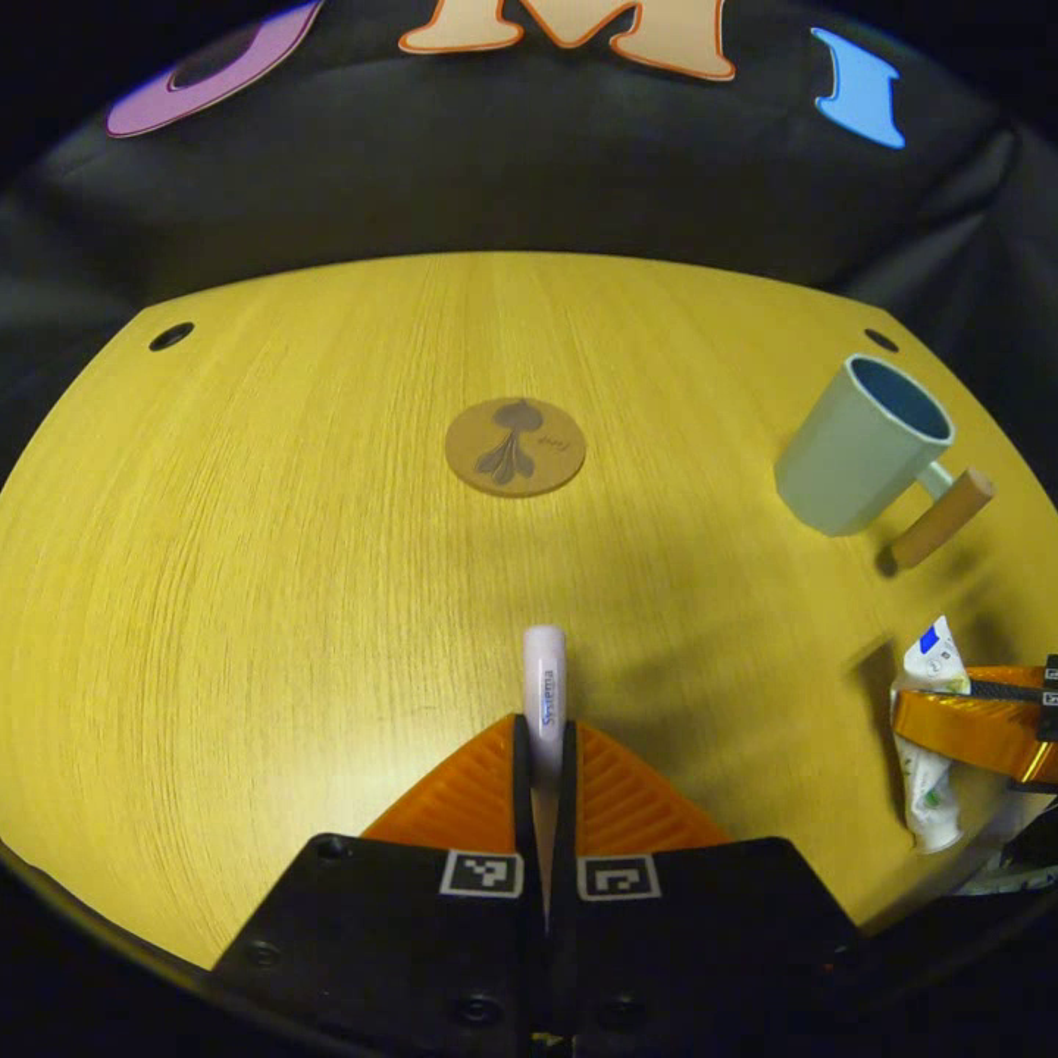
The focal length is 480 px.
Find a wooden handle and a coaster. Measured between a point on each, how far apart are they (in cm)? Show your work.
Wooden handle: pixel (960, 501), depth ≈ 17.4 cm
Coaster: pixel (516, 443), depth ≈ 28.9 cm
Difference across the image ≈ 23.3 cm
Depth difference = 28.9 - 17.4 = 11.5 cm
Total distance = √(difference across the image² + depth difference²) = √(23.3² + 11.5²) = 26.0 cm
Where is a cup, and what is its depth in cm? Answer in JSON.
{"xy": [876, 435], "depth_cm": 19.4}
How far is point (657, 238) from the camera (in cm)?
47.1
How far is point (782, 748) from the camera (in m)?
0.194
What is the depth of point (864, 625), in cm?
24.0
